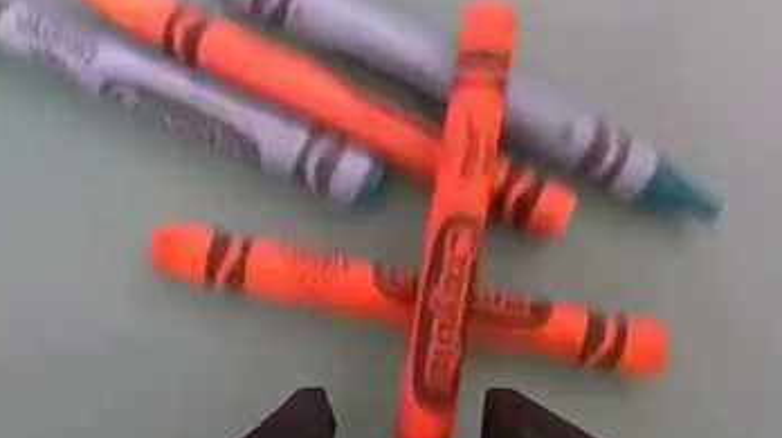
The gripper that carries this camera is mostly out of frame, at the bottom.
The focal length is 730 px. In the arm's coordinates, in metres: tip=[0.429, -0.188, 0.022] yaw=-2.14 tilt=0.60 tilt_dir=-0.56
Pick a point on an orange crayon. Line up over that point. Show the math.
Orange crayon: at (434, 315)
Spot straight below the gripper: (406, 423)
Gap right in the image ~ 0.004 m
Gap up in the image ~ 0.016 m
Image right, in the arm's axes = (cos(yaw), sin(yaw)) = (cos(-2.14), sin(-2.14)) = (-0.539, -0.842)
Image up, in the arm's axes = (-sin(yaw), cos(yaw)) = (0.842, -0.539)
Move = gap right * image right + gap up * image up = 0.004 * (-0.539, -0.842) + 0.016 * (0.842, -0.539) = (0.011, -0.012) m
Goal = tip + move = (0.429, -0.188) + (0.011, -0.012) = (0.440, -0.200) m
Length of the move = sqrt(0.011**2 + (-0.012)**2) = 0.016 m
Lined up to begin with (within 0.02 m)? 0.016 < 0.02, so yes
